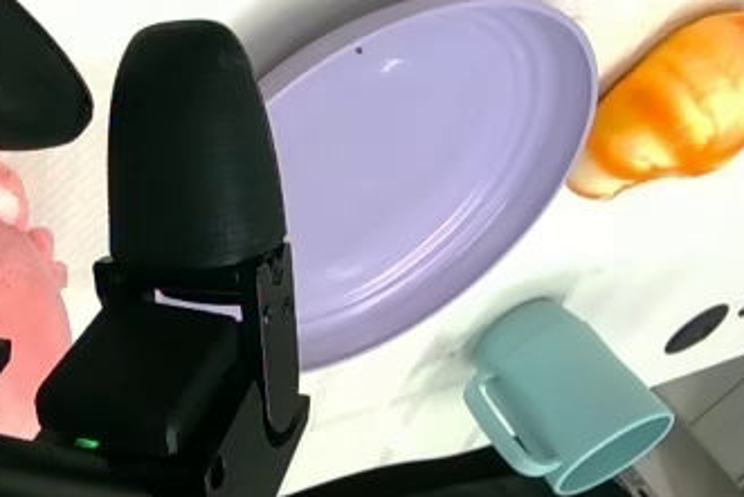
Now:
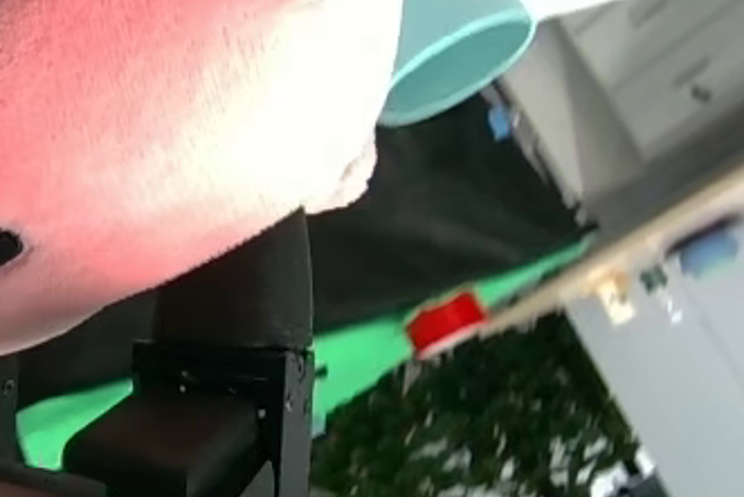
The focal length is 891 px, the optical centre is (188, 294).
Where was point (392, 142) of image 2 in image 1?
[508, 492]
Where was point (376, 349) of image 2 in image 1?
out of view
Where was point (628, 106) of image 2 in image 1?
[710, 438]
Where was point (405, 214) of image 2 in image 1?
out of view
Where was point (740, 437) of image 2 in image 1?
out of view
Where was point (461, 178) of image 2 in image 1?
out of view
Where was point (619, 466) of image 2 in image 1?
out of view
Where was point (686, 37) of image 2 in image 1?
out of view
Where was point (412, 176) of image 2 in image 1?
out of view
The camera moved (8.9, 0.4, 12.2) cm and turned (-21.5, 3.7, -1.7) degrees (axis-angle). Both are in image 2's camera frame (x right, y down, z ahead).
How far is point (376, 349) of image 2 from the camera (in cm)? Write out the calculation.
In image 1: out of view, so can't triangulate
Estimated depth ≈ 112.2 cm
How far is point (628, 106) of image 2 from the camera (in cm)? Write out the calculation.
In image 1: (710, 438)
Lens distortion: too large to triangulate
Estimated depth ≈ 198.3 cm
